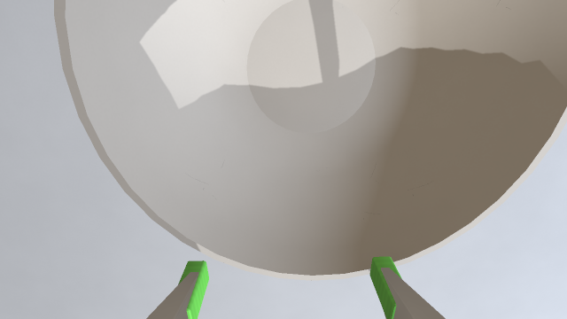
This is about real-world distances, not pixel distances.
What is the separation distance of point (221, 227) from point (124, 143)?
0.174 ft

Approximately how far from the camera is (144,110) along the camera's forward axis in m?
0.110

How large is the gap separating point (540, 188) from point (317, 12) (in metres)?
0.188

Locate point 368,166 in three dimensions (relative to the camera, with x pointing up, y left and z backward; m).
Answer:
(-0.004, -0.048, -0.148)

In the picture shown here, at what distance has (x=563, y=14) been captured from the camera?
88 millimetres

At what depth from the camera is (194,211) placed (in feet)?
0.383

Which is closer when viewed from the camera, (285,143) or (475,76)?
(475,76)

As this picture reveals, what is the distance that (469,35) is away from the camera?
0.115 meters

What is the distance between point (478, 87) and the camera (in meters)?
0.118

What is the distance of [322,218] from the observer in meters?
0.139

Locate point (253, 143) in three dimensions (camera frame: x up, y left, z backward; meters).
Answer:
(0.009, 0.017, -0.149)

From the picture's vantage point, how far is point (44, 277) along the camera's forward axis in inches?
7.51

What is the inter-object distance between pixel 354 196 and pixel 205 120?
8.9 cm

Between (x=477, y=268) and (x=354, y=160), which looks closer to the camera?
(x=354, y=160)

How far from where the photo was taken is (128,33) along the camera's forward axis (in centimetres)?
9.8

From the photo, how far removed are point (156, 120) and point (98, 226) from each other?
11.1 cm

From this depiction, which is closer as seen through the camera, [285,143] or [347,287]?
[285,143]
